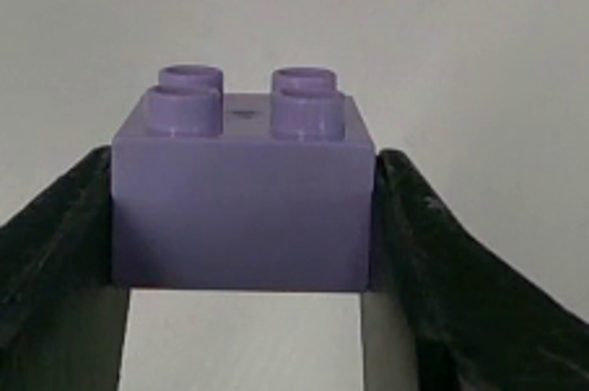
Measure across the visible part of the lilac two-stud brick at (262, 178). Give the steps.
Actual span ≈ 3.1 cm
Edges: (112, 176), (371, 181)
Span in pixels = √((371 - 112)² + (181 - 176)²) = 259 px
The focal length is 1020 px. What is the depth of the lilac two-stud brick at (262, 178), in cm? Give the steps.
Depth = focal length × actual span / span in pixels = 1020 × 3.1 / 259 = 12.2 cm
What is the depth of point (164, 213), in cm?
12.2
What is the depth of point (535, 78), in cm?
31.9
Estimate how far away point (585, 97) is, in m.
0.318
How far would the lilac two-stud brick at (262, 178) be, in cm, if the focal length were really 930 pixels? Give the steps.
Depth = focal length × actual span / span in pixels = 930 × 3.1 / 259 = 11.1 cm
